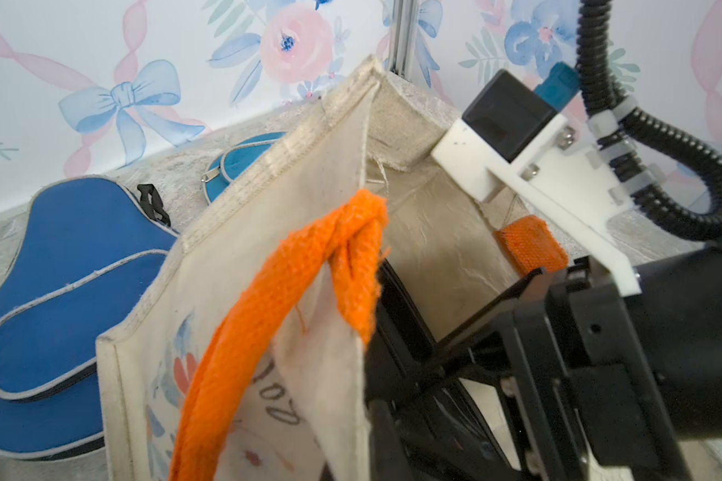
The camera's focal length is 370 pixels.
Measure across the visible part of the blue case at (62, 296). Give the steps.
Physical size ≈ 26.6 cm
Edge pixels: (6, 456), (105, 179)
Apparent size = √((105 - 6)² + (456 - 179)²) = 294 px
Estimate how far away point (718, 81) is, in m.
0.432
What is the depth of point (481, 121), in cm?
15.4
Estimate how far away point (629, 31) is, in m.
0.477
